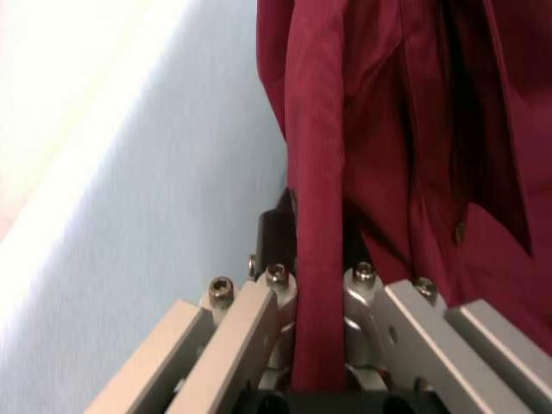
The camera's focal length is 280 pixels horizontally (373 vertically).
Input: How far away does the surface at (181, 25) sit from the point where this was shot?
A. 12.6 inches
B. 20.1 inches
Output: B.
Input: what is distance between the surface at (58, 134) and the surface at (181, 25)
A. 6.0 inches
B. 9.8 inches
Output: B.
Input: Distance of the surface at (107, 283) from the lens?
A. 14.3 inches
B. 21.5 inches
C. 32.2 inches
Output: A.
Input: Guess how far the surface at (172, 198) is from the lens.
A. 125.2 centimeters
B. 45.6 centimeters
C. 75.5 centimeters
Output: B.
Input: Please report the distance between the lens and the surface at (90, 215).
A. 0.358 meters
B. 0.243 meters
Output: A.
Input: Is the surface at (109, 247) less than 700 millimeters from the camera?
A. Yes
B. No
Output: A.
